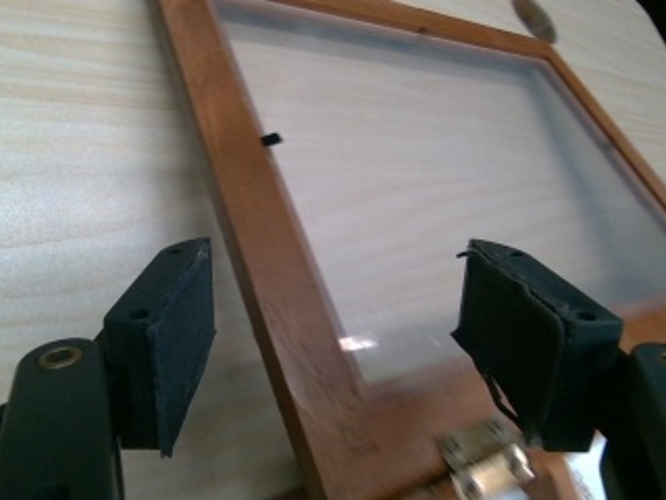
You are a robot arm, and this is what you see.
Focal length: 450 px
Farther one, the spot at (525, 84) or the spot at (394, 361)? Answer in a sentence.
I'd go with the spot at (525, 84).
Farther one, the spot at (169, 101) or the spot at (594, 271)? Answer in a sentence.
I'd go with the spot at (594, 271).
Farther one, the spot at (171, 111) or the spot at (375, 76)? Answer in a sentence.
I'd go with the spot at (375, 76).
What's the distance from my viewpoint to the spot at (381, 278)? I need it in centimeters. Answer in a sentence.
It's roughly 18.0 cm from the lens.
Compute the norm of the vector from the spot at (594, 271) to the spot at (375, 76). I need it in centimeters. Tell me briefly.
approx 16.1 cm
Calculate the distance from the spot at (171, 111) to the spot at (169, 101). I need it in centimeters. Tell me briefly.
0.5 cm or so.
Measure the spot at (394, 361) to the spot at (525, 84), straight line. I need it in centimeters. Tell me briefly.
Around 21.8 cm, point to point.
